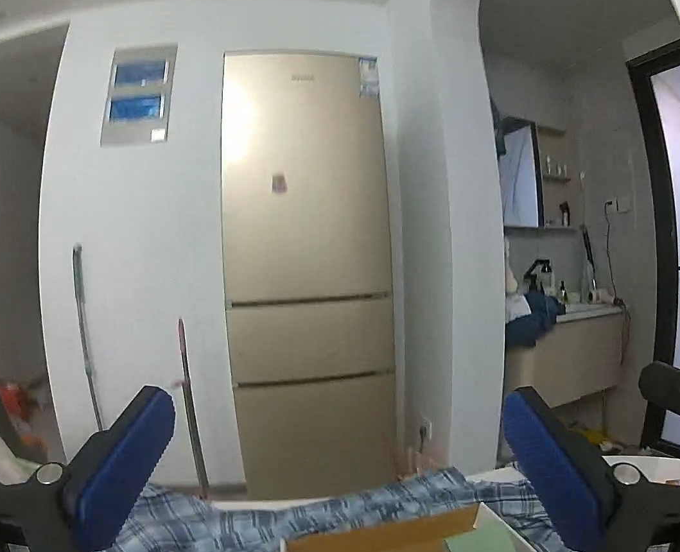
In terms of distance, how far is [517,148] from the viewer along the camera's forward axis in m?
2.008

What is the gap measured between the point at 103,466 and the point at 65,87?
2.077 m

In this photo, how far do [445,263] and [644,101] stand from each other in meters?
1.498

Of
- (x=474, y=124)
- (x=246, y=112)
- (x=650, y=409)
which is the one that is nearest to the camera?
(x=246, y=112)

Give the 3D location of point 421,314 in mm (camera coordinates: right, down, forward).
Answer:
(343, 161, 1633)

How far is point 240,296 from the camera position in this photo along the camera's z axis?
1135mm

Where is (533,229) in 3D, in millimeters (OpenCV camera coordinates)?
(1039, -249, 1928)

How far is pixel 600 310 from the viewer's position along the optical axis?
5.004 feet

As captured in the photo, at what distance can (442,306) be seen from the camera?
4.783ft

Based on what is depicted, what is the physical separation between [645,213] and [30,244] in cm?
457.5

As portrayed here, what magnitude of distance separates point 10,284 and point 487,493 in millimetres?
3540

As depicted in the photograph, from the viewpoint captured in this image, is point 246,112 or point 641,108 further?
point 641,108

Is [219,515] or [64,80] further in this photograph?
[64,80]

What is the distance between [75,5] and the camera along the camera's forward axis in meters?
1.328

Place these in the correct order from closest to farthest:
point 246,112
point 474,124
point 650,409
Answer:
point 246,112 → point 474,124 → point 650,409

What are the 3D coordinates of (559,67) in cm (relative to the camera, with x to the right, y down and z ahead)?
(141.8, -134.3, 200.0)

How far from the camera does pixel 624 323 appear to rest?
1.558 m

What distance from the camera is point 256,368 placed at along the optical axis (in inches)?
45.25

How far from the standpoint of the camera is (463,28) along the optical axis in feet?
4.514

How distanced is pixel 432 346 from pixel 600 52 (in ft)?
6.520

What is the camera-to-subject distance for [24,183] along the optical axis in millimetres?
2671

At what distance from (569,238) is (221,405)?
2043 mm
